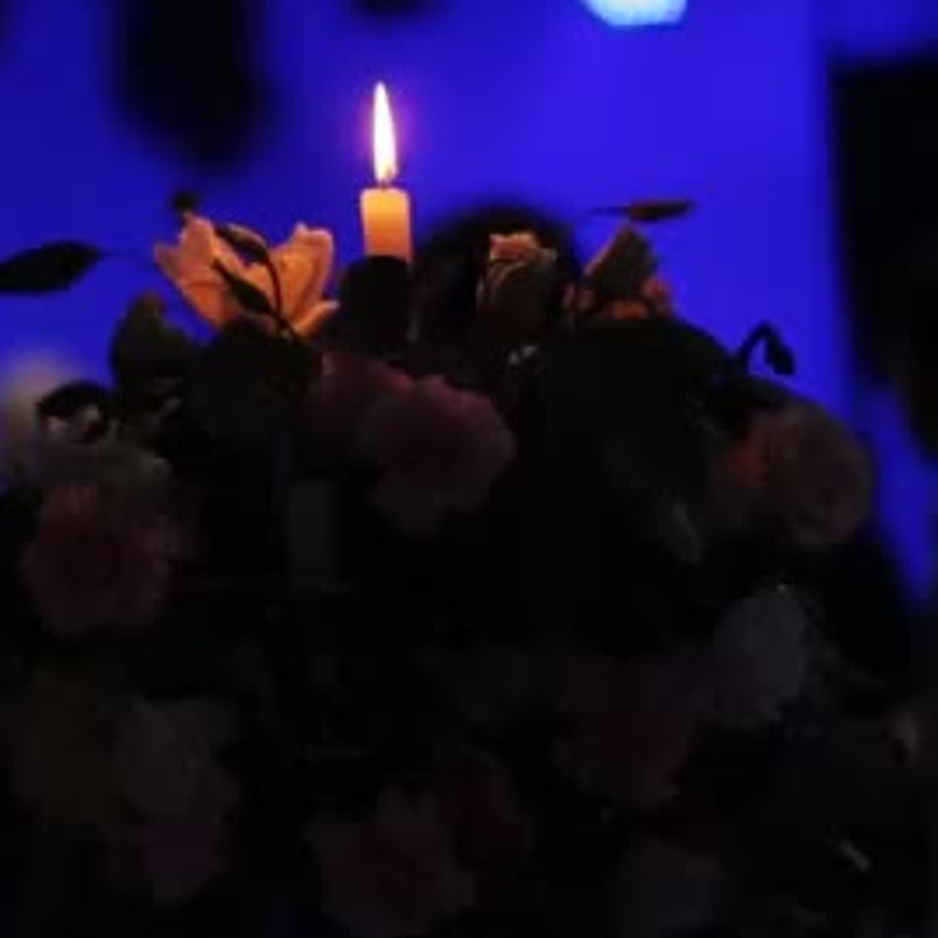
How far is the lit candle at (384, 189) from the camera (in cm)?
334.8
